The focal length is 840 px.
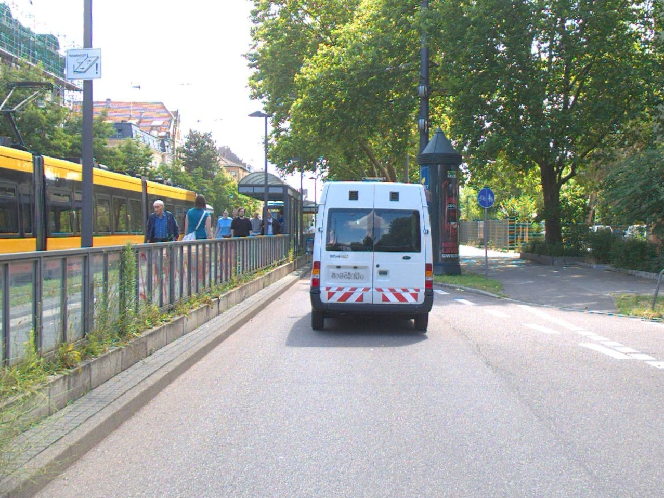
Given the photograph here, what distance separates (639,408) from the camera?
7576mm

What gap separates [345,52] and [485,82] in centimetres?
719

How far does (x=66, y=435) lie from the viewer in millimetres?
5963

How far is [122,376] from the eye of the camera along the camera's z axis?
8.40m

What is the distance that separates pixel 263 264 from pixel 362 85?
68.6 feet

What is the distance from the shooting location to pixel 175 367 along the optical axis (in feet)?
30.2

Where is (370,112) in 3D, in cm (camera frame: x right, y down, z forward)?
(197, -673, 4307)

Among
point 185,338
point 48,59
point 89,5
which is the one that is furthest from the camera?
point 48,59

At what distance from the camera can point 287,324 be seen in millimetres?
14949

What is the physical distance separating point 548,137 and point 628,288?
39.1 ft

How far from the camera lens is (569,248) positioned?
35.8m

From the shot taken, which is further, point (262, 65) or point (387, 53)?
point (262, 65)

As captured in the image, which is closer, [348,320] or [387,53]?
[348,320]

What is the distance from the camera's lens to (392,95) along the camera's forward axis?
43560 millimetres

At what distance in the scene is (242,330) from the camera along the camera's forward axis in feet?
45.1

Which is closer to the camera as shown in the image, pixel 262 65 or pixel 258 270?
pixel 258 270

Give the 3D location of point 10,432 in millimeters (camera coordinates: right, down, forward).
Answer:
(-1818, 990, 4960)

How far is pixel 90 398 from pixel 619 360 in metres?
6.51

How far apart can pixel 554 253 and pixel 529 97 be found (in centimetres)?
687

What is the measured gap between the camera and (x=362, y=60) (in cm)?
3721

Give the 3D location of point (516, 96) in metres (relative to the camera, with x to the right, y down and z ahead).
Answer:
(8.11, -6.40, 36.29)

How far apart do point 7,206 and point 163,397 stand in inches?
601

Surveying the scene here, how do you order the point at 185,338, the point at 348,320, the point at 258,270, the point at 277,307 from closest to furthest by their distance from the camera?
the point at 185,338, the point at 348,320, the point at 277,307, the point at 258,270
